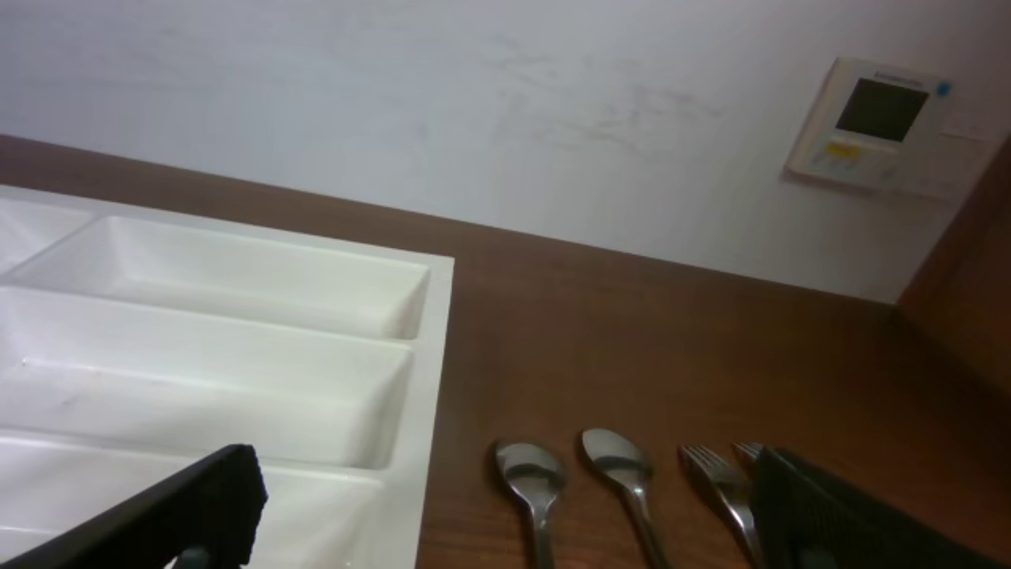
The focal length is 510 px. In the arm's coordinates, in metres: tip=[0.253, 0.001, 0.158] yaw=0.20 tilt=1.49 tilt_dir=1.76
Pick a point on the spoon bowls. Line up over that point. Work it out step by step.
Spoon bowls: pixel (529, 468)
Where the gripper would land: below the image
Gap right in the image ≈ 0.050 m
Gap up in the image ≈ 0.151 m
Image right, in the arm's axes = (cos(yaw), sin(yaw)) = (cos(0.20), sin(0.20)) = (0.980, 0.199)
Image up, in the arm's axes = (-sin(yaw), cos(yaw)) = (-0.199, 0.980)
Move = gap right * image right + gap up * image up = 0.050 * (0.980, 0.199) + 0.151 * (-0.199, 0.980) = (0.019, 0.158) m
Goal = tip + move = (0.253, 0.001) + (0.019, 0.158) = (0.272, 0.159) m
Distance to move = sqrt(0.019^2 + 0.158^2) = 0.159 m
Lined up before moving (within 0.02 m)? 0.159 >= 0.02, so no
